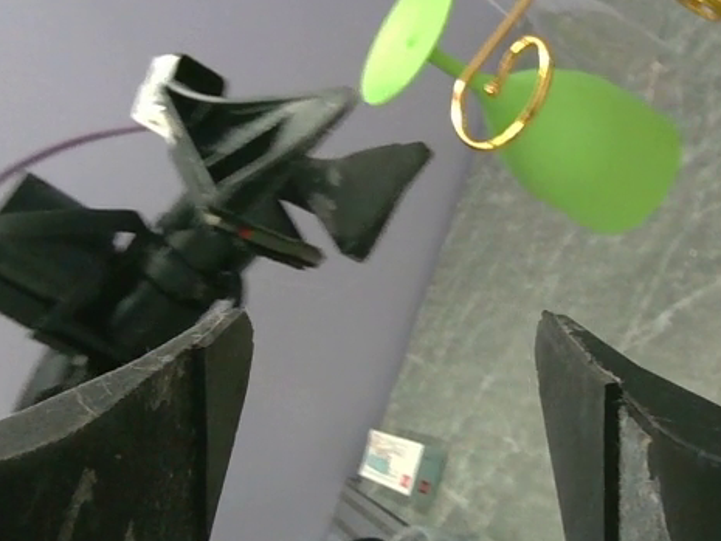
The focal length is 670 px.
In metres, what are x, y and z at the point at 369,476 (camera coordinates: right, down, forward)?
(0.012, 0.238, 0.787)

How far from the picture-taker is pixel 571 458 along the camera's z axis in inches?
4.62

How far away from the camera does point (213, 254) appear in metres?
0.372

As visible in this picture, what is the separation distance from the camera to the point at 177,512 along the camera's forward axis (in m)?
0.111

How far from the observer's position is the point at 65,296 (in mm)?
374

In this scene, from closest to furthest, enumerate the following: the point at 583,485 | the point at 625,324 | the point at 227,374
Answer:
the point at 583,485, the point at 227,374, the point at 625,324

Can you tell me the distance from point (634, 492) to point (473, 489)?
0.627 m

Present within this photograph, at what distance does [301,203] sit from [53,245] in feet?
0.444

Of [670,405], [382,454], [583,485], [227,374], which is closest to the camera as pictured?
[670,405]

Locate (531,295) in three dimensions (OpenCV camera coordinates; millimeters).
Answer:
(184, 27, 710)

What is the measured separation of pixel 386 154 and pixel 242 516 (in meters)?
0.598

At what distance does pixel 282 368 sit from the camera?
0.843 metres

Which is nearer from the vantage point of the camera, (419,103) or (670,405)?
(670,405)

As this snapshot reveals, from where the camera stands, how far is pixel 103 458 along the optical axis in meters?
0.086

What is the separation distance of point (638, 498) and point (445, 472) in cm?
67.0

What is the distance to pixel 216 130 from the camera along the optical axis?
13.69 inches

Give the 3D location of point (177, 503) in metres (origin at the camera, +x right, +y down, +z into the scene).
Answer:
(-0.029, 0.037, 0.111)

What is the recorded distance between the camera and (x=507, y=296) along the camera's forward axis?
2.445 ft

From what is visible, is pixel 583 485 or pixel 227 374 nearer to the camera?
pixel 583 485

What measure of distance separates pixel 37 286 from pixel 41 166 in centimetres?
41.3

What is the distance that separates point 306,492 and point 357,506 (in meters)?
0.068

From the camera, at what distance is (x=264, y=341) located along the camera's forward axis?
834 millimetres

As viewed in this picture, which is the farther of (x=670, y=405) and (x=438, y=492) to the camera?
(x=438, y=492)
